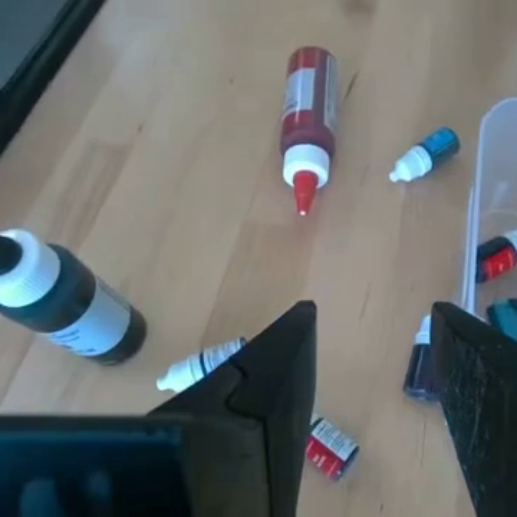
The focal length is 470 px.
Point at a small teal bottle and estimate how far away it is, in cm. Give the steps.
Position in the image: (427, 155)
Endpoints: (392, 180), (455, 135)
Span in the image = √((455 − 392)² + (180 − 135)²) = 77 px
Actual span ≈ 4.8 cm
Depth = focal length × actual span / span in the image = 470 × 4.8 / 77 = 29.3 cm
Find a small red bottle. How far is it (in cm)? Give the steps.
Position in the image: (309, 106)
Endpoints: (282, 128), (334, 132)
Span in the image = √((334 − 282)² + (132 − 128)²) = 52 px
Actual span ≈ 3.1 cm
Depth = focal length × actual span / span in the image = 470 × 3.1 / 52 = 28.0 cm
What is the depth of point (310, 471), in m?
0.220
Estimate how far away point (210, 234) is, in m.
0.284
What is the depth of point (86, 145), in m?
0.324
